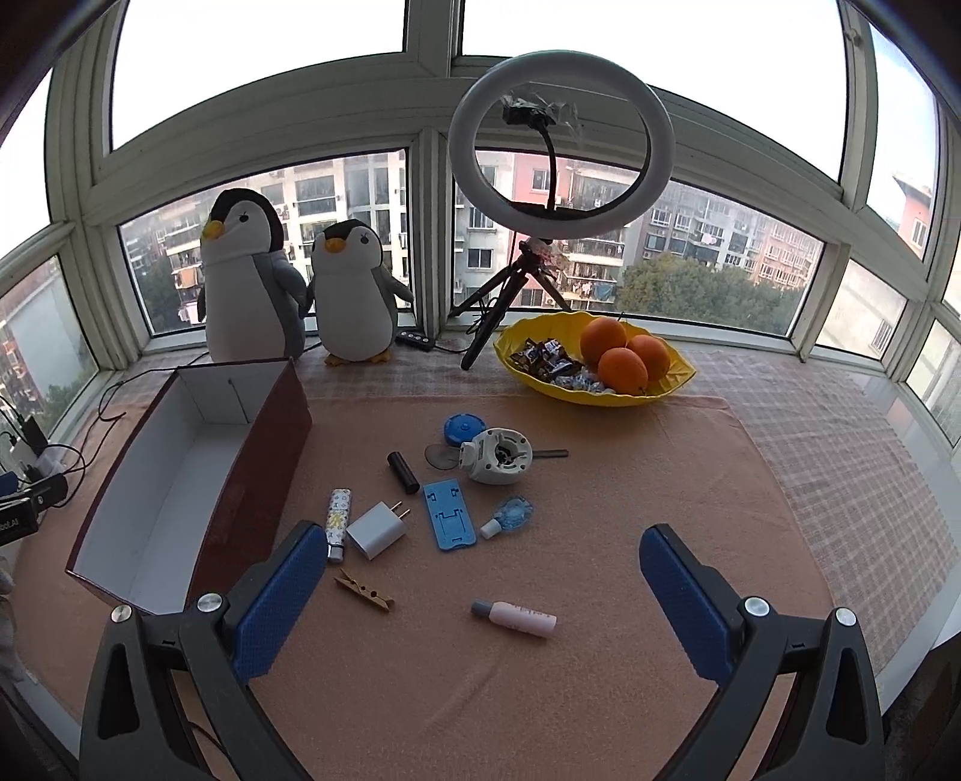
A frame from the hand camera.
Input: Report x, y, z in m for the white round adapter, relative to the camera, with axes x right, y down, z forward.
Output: (0.018, 0.041, 0.389)
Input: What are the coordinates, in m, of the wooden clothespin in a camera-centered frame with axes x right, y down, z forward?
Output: (-0.103, 0.152, 0.286)
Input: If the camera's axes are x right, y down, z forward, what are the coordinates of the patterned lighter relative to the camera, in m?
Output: (-0.142, 0.105, 0.336)
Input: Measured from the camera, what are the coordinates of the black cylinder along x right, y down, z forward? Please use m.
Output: (-0.084, 0.059, 0.383)
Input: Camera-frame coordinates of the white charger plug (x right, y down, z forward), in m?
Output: (-0.097, 0.104, 0.321)
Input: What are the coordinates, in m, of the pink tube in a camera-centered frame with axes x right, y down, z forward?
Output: (0.026, 0.165, 0.272)
